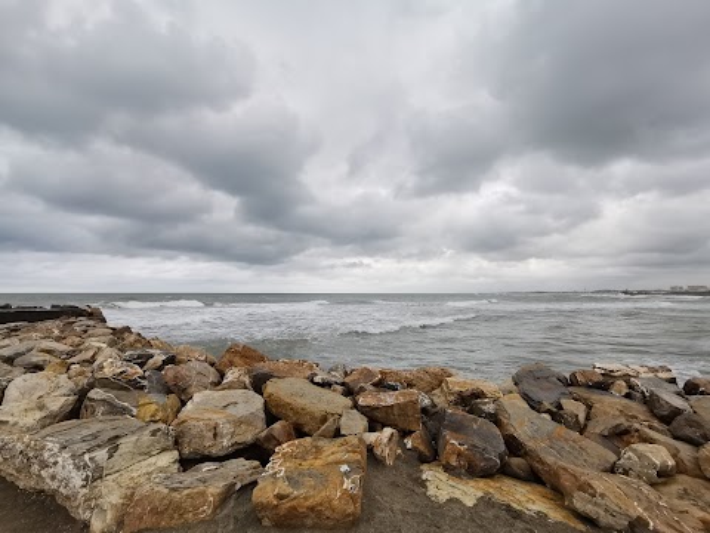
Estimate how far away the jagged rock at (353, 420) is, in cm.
387.1
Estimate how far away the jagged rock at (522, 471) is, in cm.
361.5
